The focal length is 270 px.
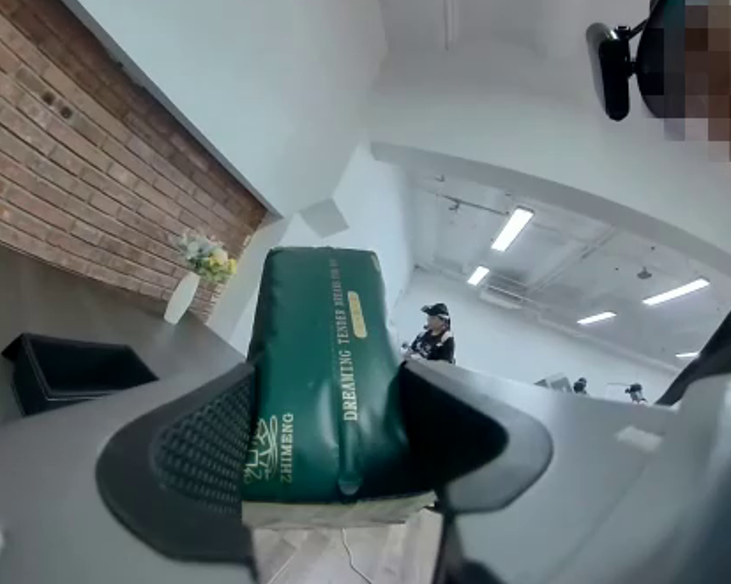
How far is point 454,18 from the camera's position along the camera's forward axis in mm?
1268

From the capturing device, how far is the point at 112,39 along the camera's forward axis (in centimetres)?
30.4

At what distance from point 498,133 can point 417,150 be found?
496mm

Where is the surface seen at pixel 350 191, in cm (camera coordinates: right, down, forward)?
(-8.1, -60.0, 151.7)

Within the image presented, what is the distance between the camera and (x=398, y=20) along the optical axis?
4.374 feet

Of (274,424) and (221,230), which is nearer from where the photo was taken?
(274,424)

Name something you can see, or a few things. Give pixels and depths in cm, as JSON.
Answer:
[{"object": "packet", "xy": [318, 378], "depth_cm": 10.6}]

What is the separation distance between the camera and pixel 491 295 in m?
5.789

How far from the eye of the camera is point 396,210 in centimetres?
334.3

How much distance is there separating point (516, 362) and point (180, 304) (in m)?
6.069

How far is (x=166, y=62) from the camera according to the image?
47.3 cm

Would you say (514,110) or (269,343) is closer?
(269,343)

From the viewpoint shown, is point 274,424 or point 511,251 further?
point 511,251

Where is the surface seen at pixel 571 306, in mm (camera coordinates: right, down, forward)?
(4486, 455, 5306)

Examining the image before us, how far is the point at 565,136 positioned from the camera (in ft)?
4.034

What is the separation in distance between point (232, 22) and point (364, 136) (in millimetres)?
979

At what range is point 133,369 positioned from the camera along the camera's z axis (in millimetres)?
373

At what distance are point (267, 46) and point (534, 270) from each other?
18.009 feet
